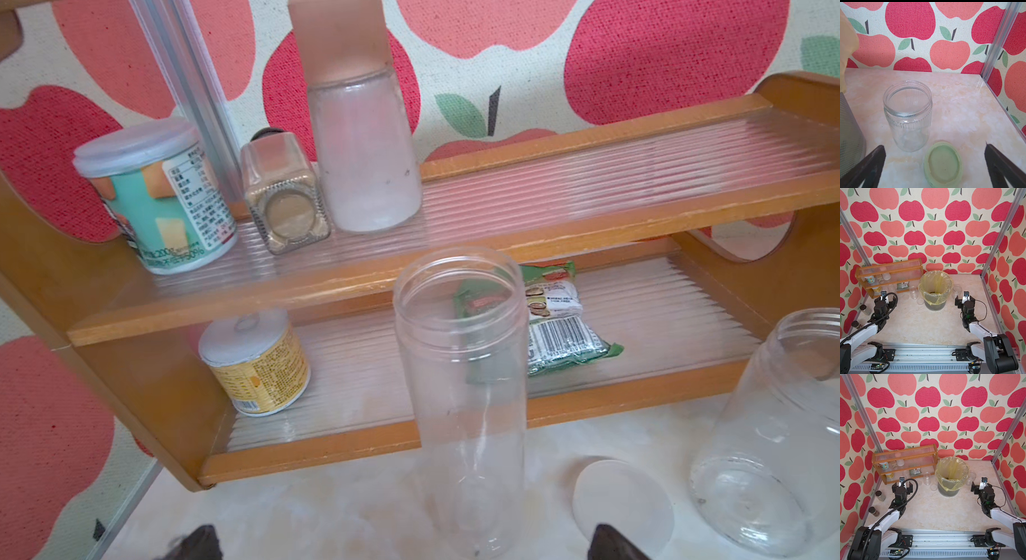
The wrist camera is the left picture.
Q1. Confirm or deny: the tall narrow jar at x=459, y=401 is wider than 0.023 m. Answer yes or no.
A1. Yes.

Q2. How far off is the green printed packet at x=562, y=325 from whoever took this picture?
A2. 30.5 cm.

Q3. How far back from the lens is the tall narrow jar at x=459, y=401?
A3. 15.2 cm.

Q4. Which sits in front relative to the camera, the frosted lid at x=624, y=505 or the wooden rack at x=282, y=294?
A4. The wooden rack.

